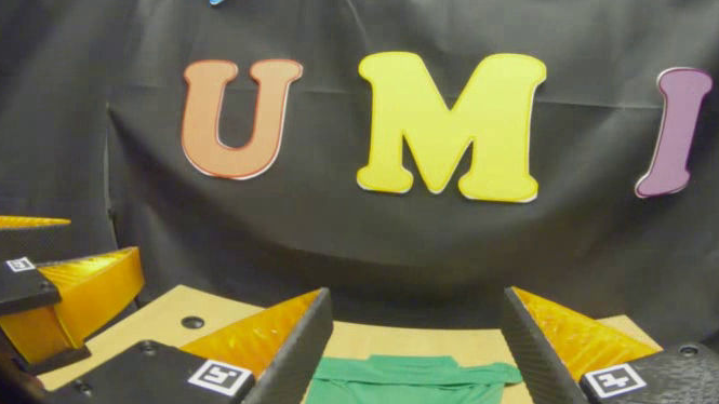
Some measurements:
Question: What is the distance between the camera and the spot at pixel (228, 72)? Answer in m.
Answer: 0.707 meters or so.

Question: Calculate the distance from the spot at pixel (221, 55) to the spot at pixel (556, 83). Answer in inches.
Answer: approx 29.7 inches

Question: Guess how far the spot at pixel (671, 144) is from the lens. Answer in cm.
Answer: I'd estimate 46.8 centimeters.

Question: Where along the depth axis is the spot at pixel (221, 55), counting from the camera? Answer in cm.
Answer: Estimated at 72.3 centimeters.

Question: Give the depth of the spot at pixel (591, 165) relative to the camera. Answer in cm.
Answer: Close to 53.7 centimeters.

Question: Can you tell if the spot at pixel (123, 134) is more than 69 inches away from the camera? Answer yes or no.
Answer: No.

